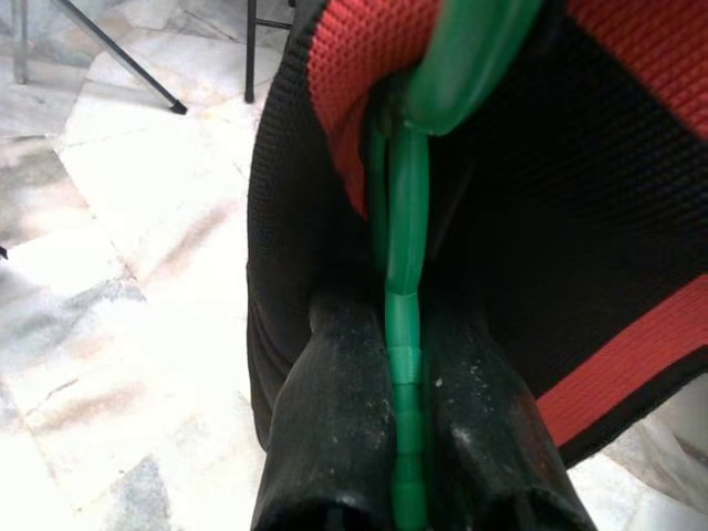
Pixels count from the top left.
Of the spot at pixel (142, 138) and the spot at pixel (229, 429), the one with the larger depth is the spot at pixel (142, 138).
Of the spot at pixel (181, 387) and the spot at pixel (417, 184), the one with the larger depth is the spot at pixel (181, 387).
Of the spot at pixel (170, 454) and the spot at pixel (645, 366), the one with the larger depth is the spot at pixel (170, 454).
